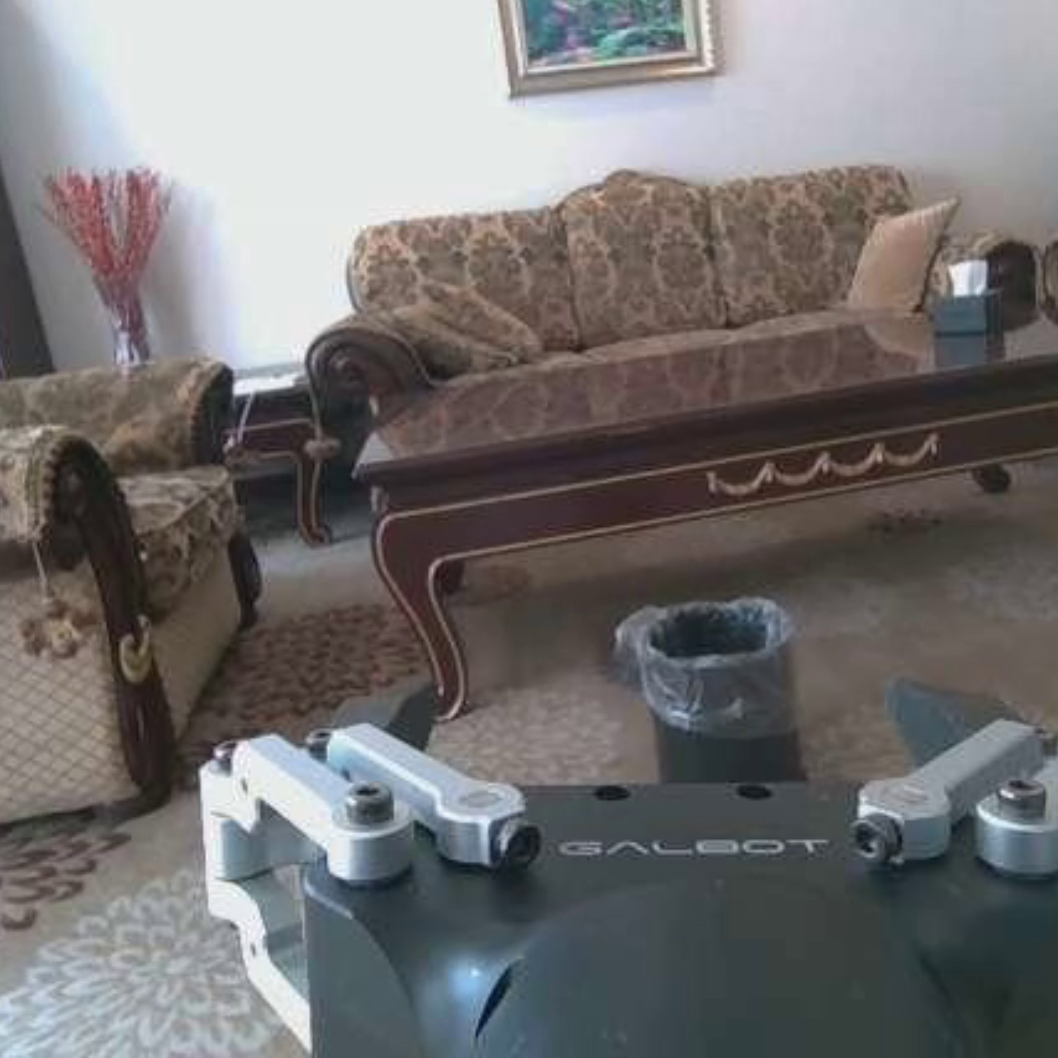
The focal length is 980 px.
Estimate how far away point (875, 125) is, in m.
3.828
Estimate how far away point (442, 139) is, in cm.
359.7
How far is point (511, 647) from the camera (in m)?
2.116
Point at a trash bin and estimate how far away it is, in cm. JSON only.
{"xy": [714, 675], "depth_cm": 131.7}
